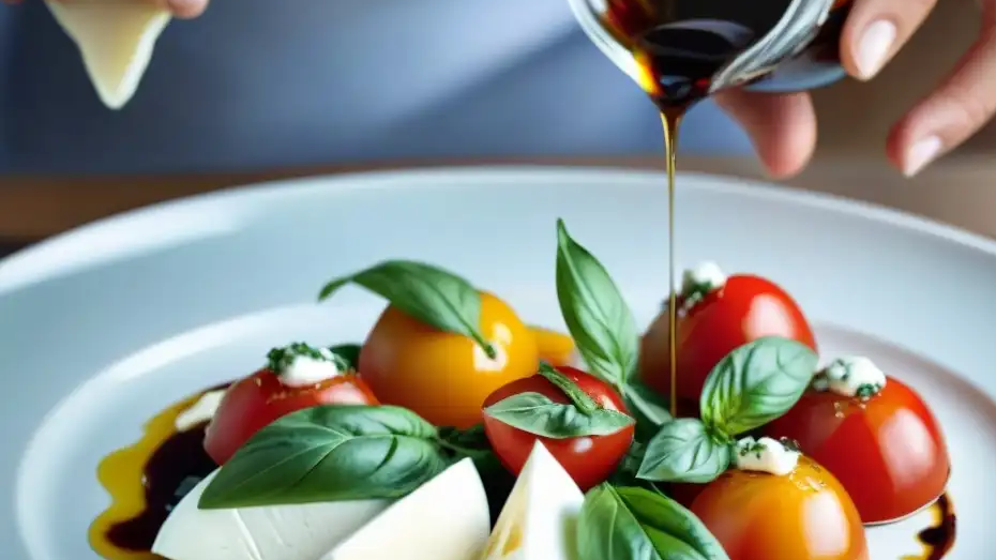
- Checking: how far is the basil sprig at [332, 458] from the cherry tomato at [873, 448]?
a. 5.0 inches
b. 2.5 inches
- a
- Checking: how far is the mozzarella wedge at [258, 535] from the yellow tomato at [446, 362]?
a. 8.7 inches
b. 5.1 inches
c. 1.8 inches
d. 3.0 inches
- d
- Checking: how far is pixel [468, 390] from pixel [496, 255]?
a. 3.0 inches
b. 7.0 inches
c. 4.6 inches
- c
- Checking: how far is pixel [533, 16] from pixel [395, 208]?
a. 5.6 inches
b. 8.1 inches
c. 11.8 inches
d. 3.9 inches
- a
- How far away does the yellow tomato at [446, 362] sit from the point where this was shot?
a. 29.3 inches
b. 19.0 inches
c. 45.4 inches
- b
